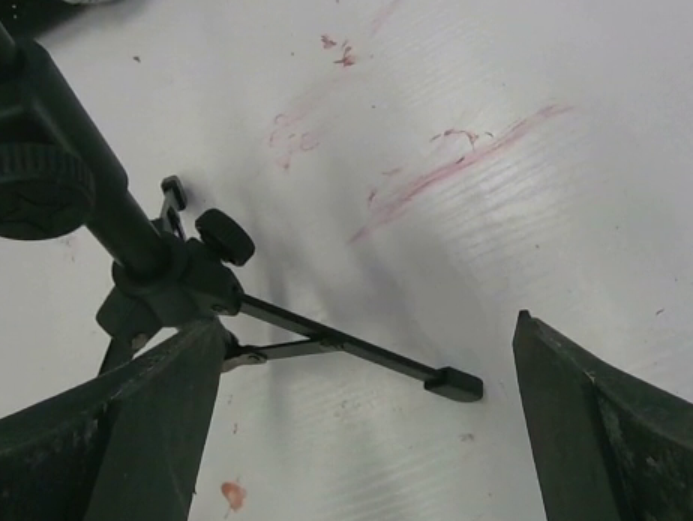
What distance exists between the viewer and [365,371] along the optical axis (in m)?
0.254

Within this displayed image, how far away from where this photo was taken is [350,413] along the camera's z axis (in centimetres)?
25.3

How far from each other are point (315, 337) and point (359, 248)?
0.215 feet

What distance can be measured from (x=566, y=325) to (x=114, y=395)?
0.594 ft

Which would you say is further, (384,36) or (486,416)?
(384,36)

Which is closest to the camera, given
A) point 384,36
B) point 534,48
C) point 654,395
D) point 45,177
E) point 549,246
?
point 654,395

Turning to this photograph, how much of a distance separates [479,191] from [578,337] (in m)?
0.074

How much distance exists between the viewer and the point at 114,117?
335 millimetres

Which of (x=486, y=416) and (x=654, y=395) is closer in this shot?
(x=654, y=395)

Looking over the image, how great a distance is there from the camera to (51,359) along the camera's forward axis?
1.029ft

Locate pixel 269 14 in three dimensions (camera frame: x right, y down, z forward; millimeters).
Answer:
(-41, -130, 314)

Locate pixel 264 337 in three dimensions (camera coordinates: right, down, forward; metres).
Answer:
(-0.037, 0.035, 0.274)

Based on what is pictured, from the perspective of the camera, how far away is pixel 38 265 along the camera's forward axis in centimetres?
33.1

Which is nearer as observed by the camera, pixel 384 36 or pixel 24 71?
pixel 24 71

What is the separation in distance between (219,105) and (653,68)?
209 mm

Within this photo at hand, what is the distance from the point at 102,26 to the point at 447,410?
0.966ft

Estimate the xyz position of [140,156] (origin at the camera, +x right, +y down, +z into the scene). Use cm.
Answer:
(-11.0, -5.5, 32.3)

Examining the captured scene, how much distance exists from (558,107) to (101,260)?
239 millimetres

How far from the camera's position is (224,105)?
1.019 feet

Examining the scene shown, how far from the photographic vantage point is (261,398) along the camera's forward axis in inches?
10.57

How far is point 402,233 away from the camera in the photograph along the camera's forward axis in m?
0.262

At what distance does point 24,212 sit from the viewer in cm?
11.6

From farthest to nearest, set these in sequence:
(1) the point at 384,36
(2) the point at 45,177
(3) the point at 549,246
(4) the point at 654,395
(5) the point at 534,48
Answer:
1. (1) the point at 384,36
2. (5) the point at 534,48
3. (3) the point at 549,246
4. (2) the point at 45,177
5. (4) the point at 654,395
